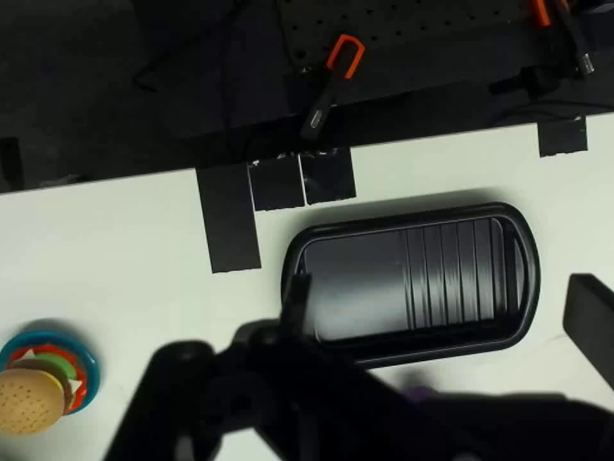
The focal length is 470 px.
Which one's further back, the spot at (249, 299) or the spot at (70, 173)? the spot at (70, 173)
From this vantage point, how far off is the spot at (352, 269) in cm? 48.4 centimetres
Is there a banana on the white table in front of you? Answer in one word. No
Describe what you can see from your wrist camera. A white tabletop holds a black rectangular tray with rounded corners, and there is a toy-like burger with a blue plate or bowl at the left edge. Pieces of black tape are stuck along the table's far edge, beyond which is a dark area with a black and orange clamp-like tool. Dark, blurry parts of a gripper cover the bottom of the view.
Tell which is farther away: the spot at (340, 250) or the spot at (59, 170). the spot at (59, 170)
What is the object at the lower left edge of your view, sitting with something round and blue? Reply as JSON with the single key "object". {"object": "toy burger"}
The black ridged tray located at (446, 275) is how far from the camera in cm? 48.2 centimetres
